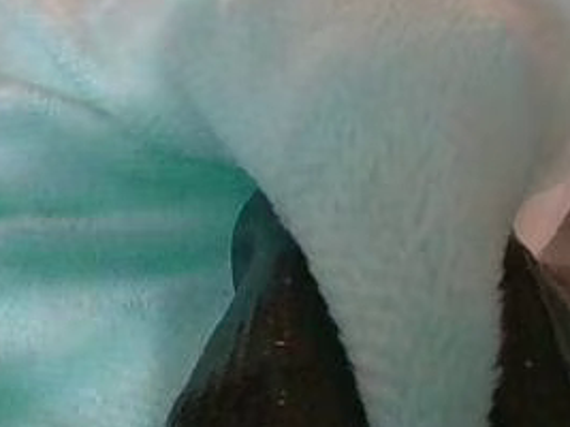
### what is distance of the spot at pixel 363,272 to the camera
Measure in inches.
Looks like 2.5 inches.

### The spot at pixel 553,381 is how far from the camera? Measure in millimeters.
62 millimeters.

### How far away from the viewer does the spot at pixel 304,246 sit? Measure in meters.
About 0.067 meters.

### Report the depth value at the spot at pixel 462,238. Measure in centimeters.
6.5 centimeters or so.

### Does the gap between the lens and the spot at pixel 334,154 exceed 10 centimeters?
No.

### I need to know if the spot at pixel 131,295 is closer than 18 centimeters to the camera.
Yes.

